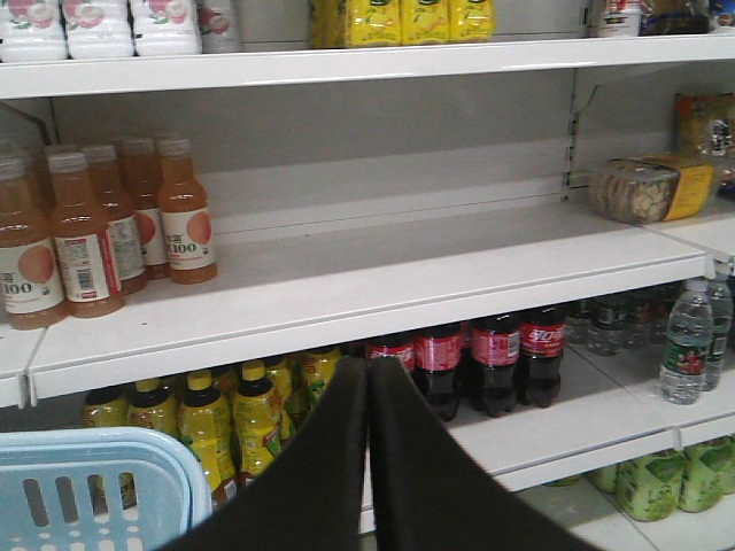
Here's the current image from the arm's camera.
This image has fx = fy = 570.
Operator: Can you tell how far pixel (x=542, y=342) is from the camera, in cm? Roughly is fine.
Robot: Around 93cm.
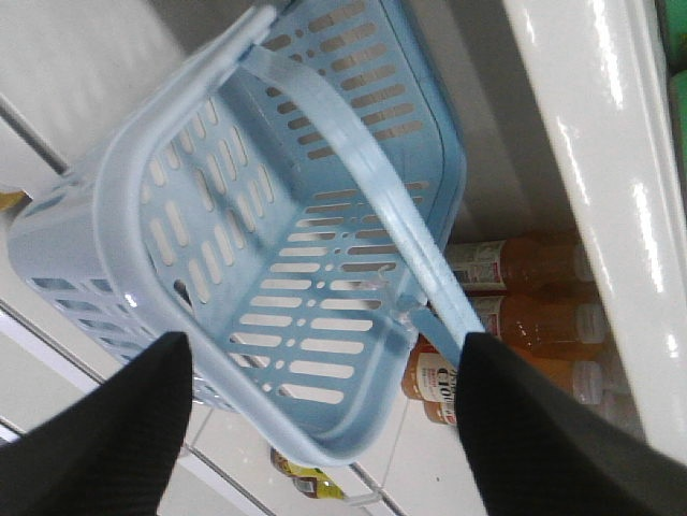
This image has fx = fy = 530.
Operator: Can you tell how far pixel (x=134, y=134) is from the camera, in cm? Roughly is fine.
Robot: Around 20cm.
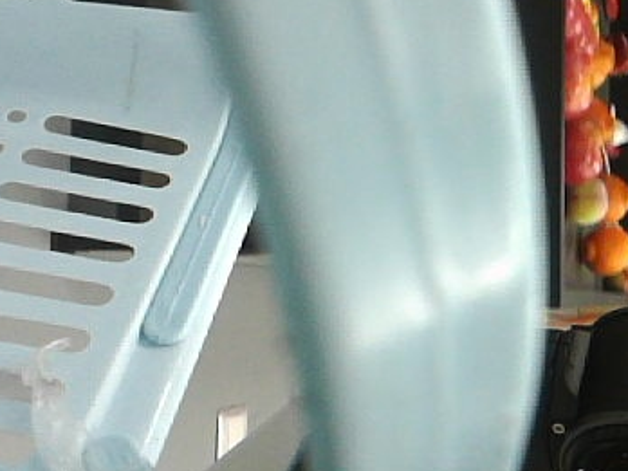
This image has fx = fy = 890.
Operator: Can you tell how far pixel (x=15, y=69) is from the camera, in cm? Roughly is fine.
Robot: Around 32cm.
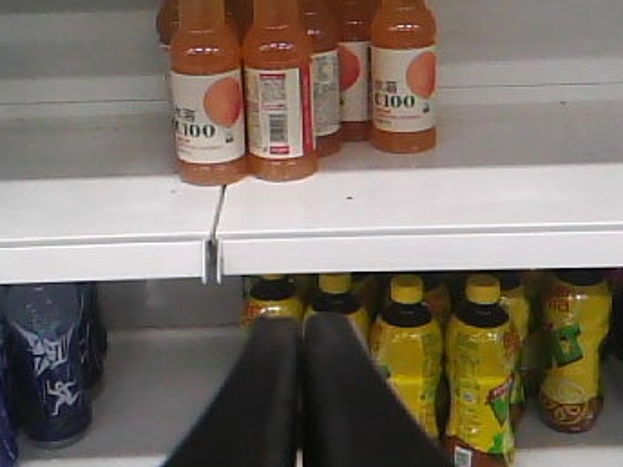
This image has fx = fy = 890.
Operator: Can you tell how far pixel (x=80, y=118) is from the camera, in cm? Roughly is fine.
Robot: Around 101cm.
